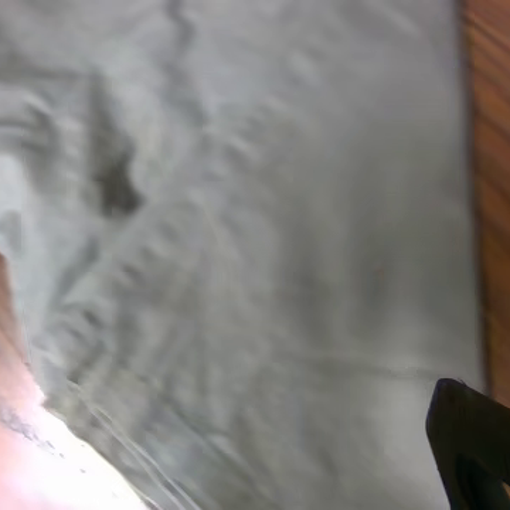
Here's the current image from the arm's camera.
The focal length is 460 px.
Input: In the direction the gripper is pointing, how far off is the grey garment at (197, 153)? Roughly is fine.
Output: 12 cm
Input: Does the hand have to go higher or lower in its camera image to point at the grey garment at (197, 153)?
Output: up
